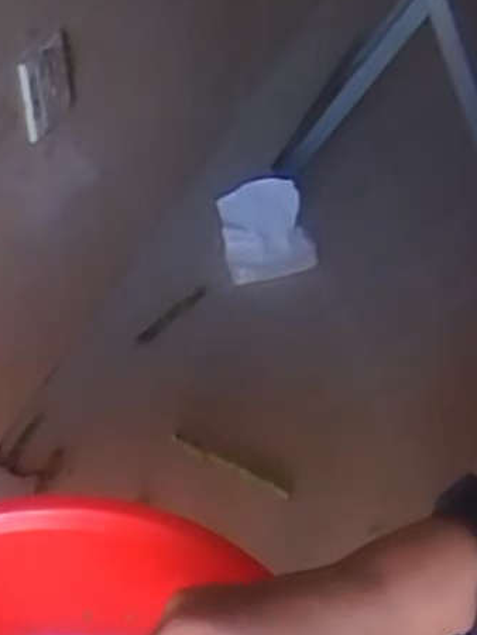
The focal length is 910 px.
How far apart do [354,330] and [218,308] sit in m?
0.321

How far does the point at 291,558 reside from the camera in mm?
1086

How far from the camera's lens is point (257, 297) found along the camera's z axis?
166.6 centimetres

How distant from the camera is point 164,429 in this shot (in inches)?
63.49

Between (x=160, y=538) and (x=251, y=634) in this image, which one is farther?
(x=160, y=538)

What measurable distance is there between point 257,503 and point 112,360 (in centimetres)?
44.8

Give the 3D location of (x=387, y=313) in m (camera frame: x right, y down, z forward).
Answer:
(0.294, -0.002, 1.834)

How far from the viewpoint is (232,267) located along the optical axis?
1.573 m

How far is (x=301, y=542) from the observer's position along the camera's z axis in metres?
1.097

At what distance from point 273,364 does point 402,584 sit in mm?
1400

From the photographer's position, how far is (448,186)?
7.053ft

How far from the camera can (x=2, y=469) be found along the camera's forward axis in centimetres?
113.5

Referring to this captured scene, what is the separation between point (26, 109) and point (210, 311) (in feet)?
1.914

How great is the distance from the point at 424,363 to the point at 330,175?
0.429m

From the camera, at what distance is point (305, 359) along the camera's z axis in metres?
1.798

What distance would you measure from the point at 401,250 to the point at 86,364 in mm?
1013

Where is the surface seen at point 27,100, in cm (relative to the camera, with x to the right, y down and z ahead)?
(-25.6, -25.7, 113.8)

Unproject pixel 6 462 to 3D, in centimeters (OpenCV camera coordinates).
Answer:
(-30.2, 18.8, 115.3)

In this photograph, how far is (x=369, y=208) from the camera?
6.483 feet
